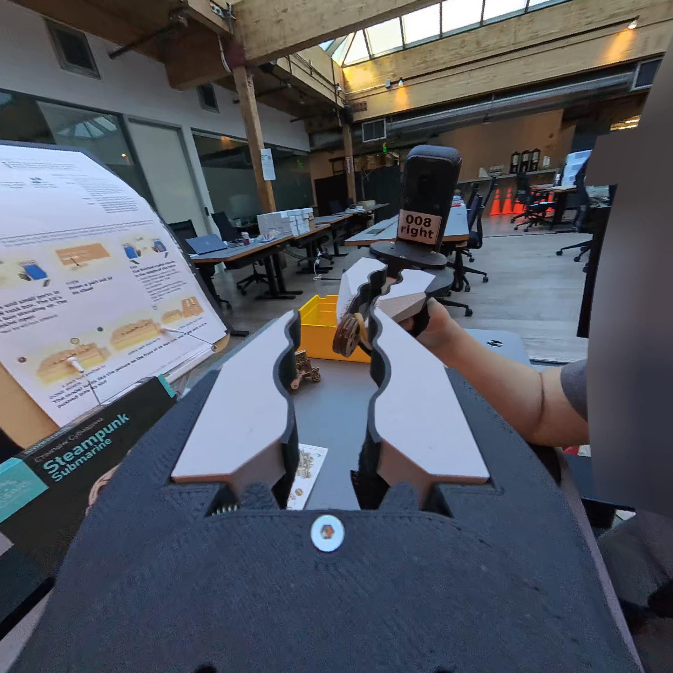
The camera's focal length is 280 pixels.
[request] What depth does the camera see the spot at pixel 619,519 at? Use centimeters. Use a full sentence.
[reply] The z-distance from the camera to the spot at pixel 619,519 is 50 cm.
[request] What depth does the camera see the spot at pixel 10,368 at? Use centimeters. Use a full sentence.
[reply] The z-distance from the camera to the spot at pixel 10,368 is 33 cm.
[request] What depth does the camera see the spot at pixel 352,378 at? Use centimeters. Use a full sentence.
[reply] The z-distance from the camera to the spot at pixel 352,378 is 64 cm.
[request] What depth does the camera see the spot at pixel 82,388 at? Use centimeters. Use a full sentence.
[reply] The z-distance from the camera to the spot at pixel 82,388 is 37 cm.
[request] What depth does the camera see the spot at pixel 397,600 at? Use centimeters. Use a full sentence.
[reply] The z-distance from the camera to the spot at pixel 397,600 is 4 cm.
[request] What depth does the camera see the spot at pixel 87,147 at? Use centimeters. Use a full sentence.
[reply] The z-distance from the camera to the spot at pixel 87,147 is 349 cm.
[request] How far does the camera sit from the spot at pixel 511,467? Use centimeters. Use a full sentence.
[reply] The distance between the lens and the spot at pixel 511,467 is 6 cm.
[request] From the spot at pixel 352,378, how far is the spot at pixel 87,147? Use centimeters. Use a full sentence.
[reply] The actual distance between the spot at pixel 352,378 and the spot at pixel 87,147 is close to 487 cm.
